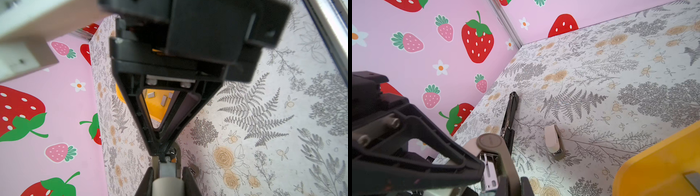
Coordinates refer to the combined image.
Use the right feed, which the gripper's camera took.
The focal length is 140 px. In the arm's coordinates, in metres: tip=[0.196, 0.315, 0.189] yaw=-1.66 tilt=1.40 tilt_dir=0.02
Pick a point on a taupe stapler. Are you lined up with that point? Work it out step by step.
Taupe stapler: pixel (491, 142)
Where the gripper would land if lowered straight down: (513, 185)
Gap right in the picture ≈ -0.017 m
Gap up in the picture ≈ 0.034 m
Picture right, in the arm's axes = (cos(yaw), sin(yaw)) = (cos(-1.66), sin(-1.66)) = (-0.089, -0.996)
Picture up, in the arm's axes = (-sin(yaw), cos(yaw)) = (0.996, -0.089)
Move = gap right · picture right + gap up · picture up = -0.017 · (-0.089, -0.996) + 0.034 · (0.996, -0.089) = (0.035, 0.014) m
New position = tip + move = (0.196, 0.315) + (0.035, 0.014) = (0.231, 0.329) m
Distance to move = √(0.035² + 0.014²) = 0.038 m
Lined up (within 0.02 m)? 0.038 ≥ 0.02, so no
